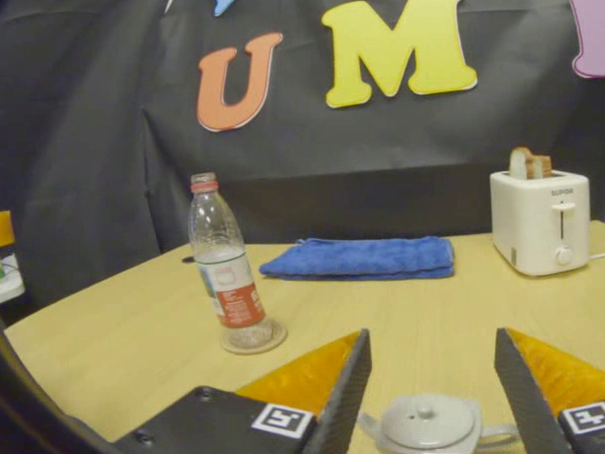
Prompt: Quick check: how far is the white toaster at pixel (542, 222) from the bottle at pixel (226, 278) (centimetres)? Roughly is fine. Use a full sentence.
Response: The distance of the white toaster at pixel (542, 222) from the bottle at pixel (226, 278) is about 45 centimetres.

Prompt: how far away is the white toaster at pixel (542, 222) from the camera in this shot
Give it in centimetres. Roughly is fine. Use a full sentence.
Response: The range from the camera to the white toaster at pixel (542, 222) is 40 centimetres.

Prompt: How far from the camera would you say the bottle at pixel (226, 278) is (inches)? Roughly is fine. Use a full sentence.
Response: The bottle at pixel (226, 278) sits 14 inches from the camera.

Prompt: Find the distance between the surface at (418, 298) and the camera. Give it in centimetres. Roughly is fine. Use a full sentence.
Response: Relative to the camera, the surface at (418, 298) sits at a depth of 46 centimetres.

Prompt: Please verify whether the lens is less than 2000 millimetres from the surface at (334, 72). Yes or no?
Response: yes

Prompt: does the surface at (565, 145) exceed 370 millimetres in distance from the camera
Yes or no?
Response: yes

